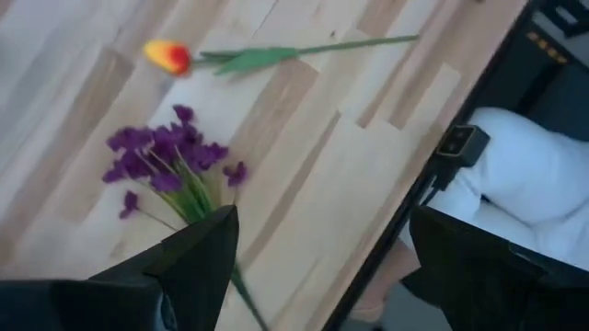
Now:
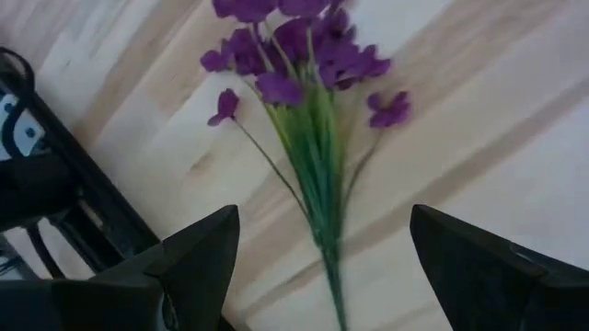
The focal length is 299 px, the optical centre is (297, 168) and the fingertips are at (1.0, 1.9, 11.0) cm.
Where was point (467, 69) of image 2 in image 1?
[269, 141]
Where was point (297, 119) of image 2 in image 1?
[184, 196]
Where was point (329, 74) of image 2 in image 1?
[194, 164]
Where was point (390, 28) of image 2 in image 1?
[222, 130]
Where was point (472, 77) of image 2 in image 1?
[273, 144]
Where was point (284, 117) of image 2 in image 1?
[175, 197]
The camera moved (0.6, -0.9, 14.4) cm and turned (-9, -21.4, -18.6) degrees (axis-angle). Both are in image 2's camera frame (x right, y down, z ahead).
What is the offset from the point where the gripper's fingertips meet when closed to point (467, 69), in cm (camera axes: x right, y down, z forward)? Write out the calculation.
Match in image 1: (269, 141)
Lens distortion: small
With the camera's turn undone = (269, 141) rotated by (9, 21.4, 18.6) degrees = (401, 102)
Shift in x = 401 - 467 = -66 px
Pixels from centre = 401 - 297 = 104 px
Depth = (focal length * move right - pixels from centre * move ahead) / shift = (299 * 0.6 - 104 * 14.4) / (-66) = (179.4 - 1497.6) / (-66) = -1318.2 / (-66) = 20.0 cm
Right of the camera ≈ 11.5 cm
Down from the camera ≈ -6.7 cm
From the fingertips = (right, down, depth) - fingertips = (11.5, -6.7, 20.0) - (1.0, 1.9, 11.0) = (10.5, -8.6, 9.0) cm
Between the fingers? no
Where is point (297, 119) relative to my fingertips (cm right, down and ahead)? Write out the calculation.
Match in image 1: (184, 196)
Lens distortion: small
With the camera's turn undone = (184, 196) rotated by (9, 21.4, 18.6) degrees = (303, 131)
Shift in y = 131 - 119 = 12 px
Pixels from centre = 131 - 168 = -37 px
Depth = (focal length * move down - pixels from centre * move ahead) / shift = (299 * (-0.9) - (-37) * 14.4) / 12 = (-269.1 - (-532.8)) / 12 = 263.7 / 12 = 22.0 cm
Right of the camera = (x - centre x) * depth / focal length = (297 - 297) * 22.0 / 299 = 0.0 cm
Down from the camera = (y - centre y) * depth / focal length = (119 - 168) * 22.0 / 299 = -3.6 cm
From the fingertips = (right, down, depth) - fingertips = (0.0, -3.6, 22.0) - (1.0, 1.9, 11.0) = (-1.0, -5.5, 11.0) cm
Between the fingers? no
